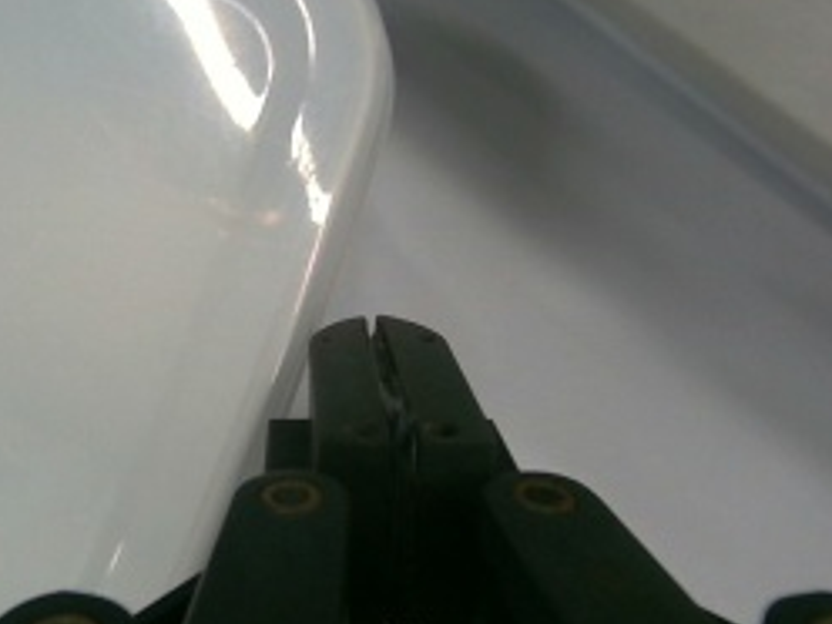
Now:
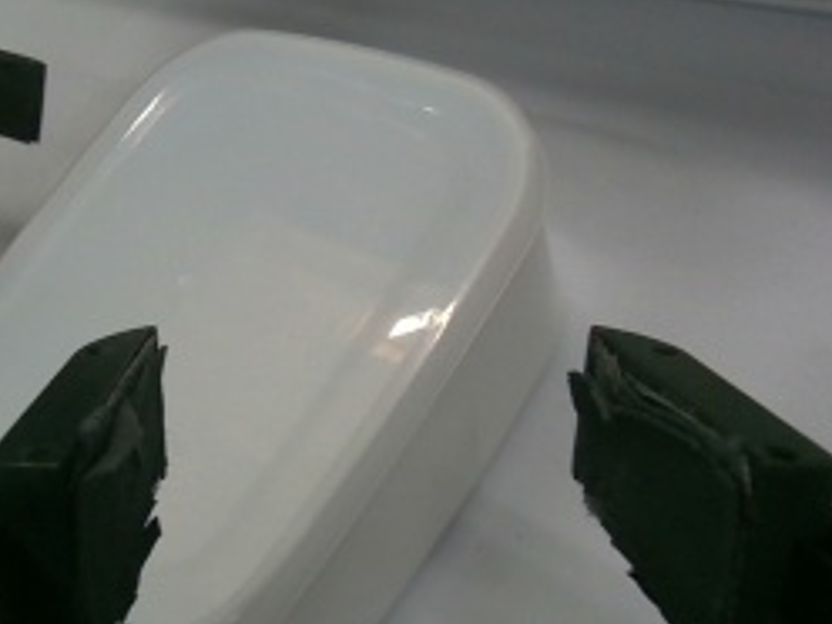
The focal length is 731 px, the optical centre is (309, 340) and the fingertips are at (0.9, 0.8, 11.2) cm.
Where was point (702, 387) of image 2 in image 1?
[105, 620]
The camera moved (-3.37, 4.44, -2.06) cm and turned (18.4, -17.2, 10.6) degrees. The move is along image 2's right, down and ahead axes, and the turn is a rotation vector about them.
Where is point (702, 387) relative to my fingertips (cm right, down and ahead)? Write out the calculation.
Match in image 1: (105, 620)
Lens distortion: small
Corrected for the turn = (105, 620) rotated by (-18.4, 17.2, -10.6) degrees = (400, 945)
Disparity in y = 945 - 387 = 558 px
Pixels from centre = 945 - 340 = 605 px
Depth = (focal length * move down - pixels from centre * move ahead) / disparity = (731 * 4.44 - 605 * (-2.06)) / 558 = (3245.64 - (-1246.3)) / 558 = 4491.94 / 558 = 8.1 cm
Right of the camera = (x - centre x) * depth / focal length = (702 - 309) * 8.1 / 731 = 4.4 cm
Down from the camera = (y - centre y) * depth / focal length = (387 - 340) * 8.1 / 731 = 0.5 cm
Offset = (right, down, depth) - fingertips = (4.4, 0.5, 8.1) - (0.9, 0.8, 11.2) = (3.5, -0.3, -3.1) cm
Is that point where the fingertips would close? maybe
